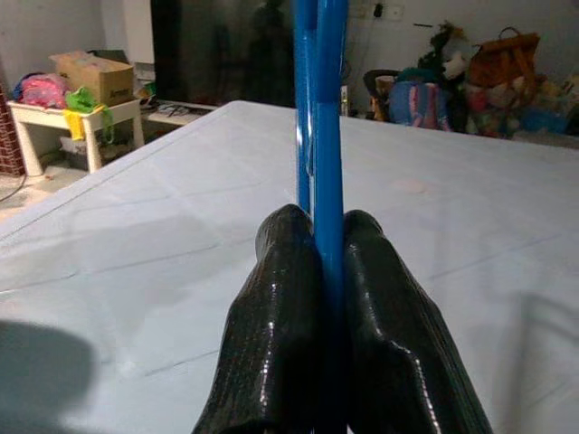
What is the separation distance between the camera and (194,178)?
1.300 feet

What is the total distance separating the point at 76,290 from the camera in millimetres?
230

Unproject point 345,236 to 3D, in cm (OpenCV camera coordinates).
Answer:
(1.2, 0.5, 7.7)

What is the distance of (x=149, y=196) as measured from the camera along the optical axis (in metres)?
0.349

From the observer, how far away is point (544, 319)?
9.40 inches

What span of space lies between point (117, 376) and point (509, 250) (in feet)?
1.010

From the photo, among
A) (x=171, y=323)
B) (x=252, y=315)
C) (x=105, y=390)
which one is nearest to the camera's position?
(x=252, y=315)

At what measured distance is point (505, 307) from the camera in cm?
24.6

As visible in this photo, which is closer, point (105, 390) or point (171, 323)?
point (105, 390)

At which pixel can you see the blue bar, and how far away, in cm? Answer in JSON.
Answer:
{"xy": [318, 136], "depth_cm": 8.5}

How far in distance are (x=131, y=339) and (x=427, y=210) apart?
0.968 ft

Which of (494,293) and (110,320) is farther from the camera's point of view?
(494,293)

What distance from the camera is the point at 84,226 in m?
0.293

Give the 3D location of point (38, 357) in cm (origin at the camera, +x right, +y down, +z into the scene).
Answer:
(-12.9, 7.4, 18.9)

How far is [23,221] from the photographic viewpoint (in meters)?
0.294

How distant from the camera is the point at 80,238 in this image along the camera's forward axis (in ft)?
0.916

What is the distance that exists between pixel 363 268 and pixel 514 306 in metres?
0.235

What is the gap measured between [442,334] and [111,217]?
1.002 ft
